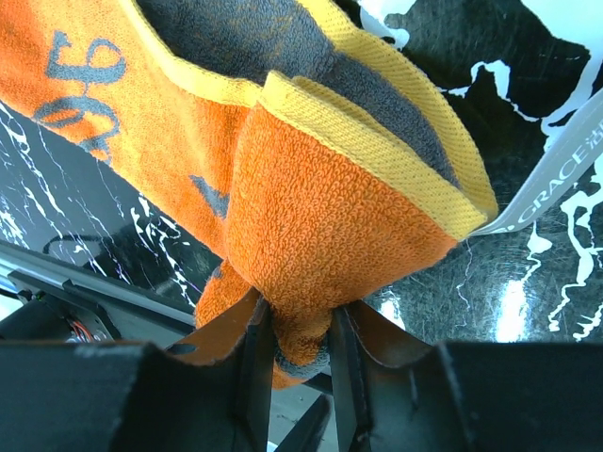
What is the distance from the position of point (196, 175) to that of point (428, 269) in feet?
0.382

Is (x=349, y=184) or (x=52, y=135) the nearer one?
(x=349, y=184)

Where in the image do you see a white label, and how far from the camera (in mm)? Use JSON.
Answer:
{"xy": [550, 174], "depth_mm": 112}

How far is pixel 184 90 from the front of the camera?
0.143 m

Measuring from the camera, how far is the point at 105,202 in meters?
0.259

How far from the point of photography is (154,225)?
9.52 inches

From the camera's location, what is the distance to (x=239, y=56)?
0.435 feet

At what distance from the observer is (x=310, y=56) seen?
120 mm

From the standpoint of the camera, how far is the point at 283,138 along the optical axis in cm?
9.9

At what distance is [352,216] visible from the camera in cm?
9.6

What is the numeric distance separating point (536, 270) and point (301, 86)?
0.104 meters

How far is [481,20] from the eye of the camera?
99 mm

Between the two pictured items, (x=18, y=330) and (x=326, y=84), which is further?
(x=18, y=330)

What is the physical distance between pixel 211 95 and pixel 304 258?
0.070m

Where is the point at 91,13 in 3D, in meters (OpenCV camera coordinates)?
(-0.092, -0.094, 0.158)

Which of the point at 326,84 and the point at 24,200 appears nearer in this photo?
the point at 326,84

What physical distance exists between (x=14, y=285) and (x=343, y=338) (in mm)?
547

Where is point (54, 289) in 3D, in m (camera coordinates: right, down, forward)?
(-0.286, 0.068, 0.416)
